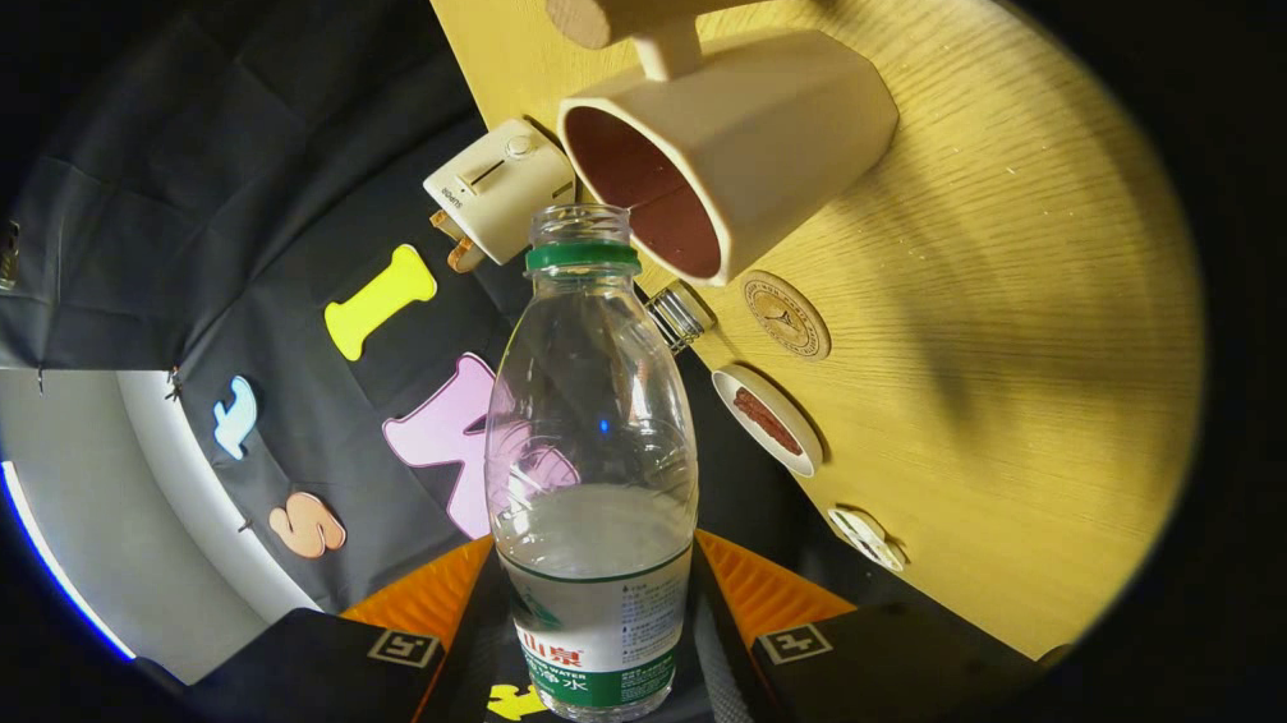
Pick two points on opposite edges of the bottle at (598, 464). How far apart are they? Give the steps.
True size ≈ 5.6 cm
Edge pixels: (486, 464), (695, 464)
Size in pixels = 695 - 486 = 209 px
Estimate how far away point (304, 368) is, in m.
0.800
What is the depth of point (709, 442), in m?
0.755
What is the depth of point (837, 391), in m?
0.358
